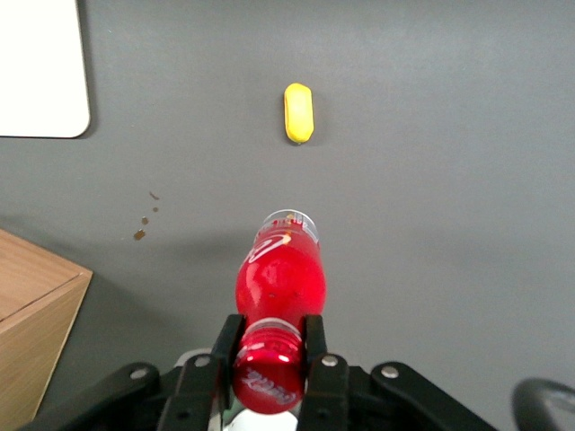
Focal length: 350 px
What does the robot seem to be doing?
The gripper seems to be holding or picking up a red bottle over a grey surface.
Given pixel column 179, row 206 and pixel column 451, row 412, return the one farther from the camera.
pixel column 179, row 206
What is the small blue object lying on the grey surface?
The small object on the grey surface is yellow, not blue, and looks like a rounded block or capsule.
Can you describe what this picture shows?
A black gripper has a red bottle between its fingers above a grey surface, with a small yellow object, some brown spots, a wooden object and a white rounded-corner item nearby.
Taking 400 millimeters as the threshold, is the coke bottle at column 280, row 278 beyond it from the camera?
no
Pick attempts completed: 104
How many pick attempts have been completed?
104 pick attempts have been completed.
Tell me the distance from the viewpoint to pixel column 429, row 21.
approximately 503 millimeters
